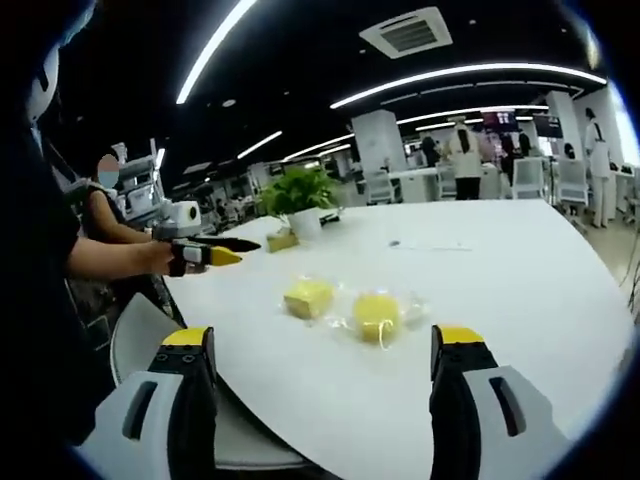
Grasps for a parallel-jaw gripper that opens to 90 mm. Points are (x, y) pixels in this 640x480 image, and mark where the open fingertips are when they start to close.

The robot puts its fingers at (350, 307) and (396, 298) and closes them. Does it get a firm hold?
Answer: No

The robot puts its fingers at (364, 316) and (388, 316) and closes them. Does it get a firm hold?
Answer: No

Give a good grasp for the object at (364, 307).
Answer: [[350, 323], [401, 314]]

